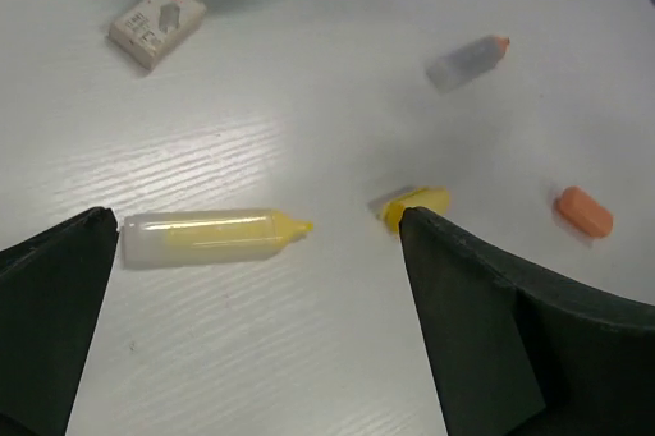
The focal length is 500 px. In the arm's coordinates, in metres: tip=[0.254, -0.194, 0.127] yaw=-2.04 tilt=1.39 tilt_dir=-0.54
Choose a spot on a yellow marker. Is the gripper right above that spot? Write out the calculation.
Yellow marker: pixel (209, 235)
Where the gripper would land: (177, 298)
Gap right in the picture ≈ 0.012 m
Gap up in the picture ≈ 0.030 m
Picture right, in the arm's axes = (cos(yaw), sin(yaw)) = (cos(-2.04), sin(-2.04)) = (-0.452, -0.892)
Picture up, in the arm's axes = (-sin(yaw), cos(yaw)) = (0.892, -0.452)
Move = gap right × picture right + gap up × picture up = 0.012 × (-0.452, -0.892) + 0.030 × (0.892, -0.452) = (0.021, -0.024) m
Target = tip + move = (0.254, -0.194) + (0.021, -0.024) = (0.275, -0.218) m
Distance to move = √(0.021² + (-0.024)²) = 0.032 m
Lined up (within 0.02 m)? 0.032 ≥ 0.02, so no
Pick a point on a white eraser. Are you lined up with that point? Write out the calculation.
White eraser: pixel (157, 23)
Where the gripper would land: (177, 298)
Gap right in the picture ≈ -0.029 m
Gap up in the picture ≈ 0.149 m
Picture right, in the arm's axes = (cos(yaw), sin(yaw)) = (cos(-2.04), sin(-2.04)) = (-0.452, -0.892)
Picture up, in the arm's axes = (-sin(yaw), cos(yaw)) = (0.892, -0.452)
Move = gap right × picture right + gap up × picture up = -0.029 × (-0.452, -0.892) + 0.149 × (0.892, -0.452) = (0.146, -0.041) m
Target = tip + move = (0.254, -0.194) + (0.146, -0.041) = (0.400, -0.235) m
Distance to move = √(0.146² + (-0.041)²) = 0.152 m
Lined up (within 0.02 m)? 0.152 ≥ 0.02, so no
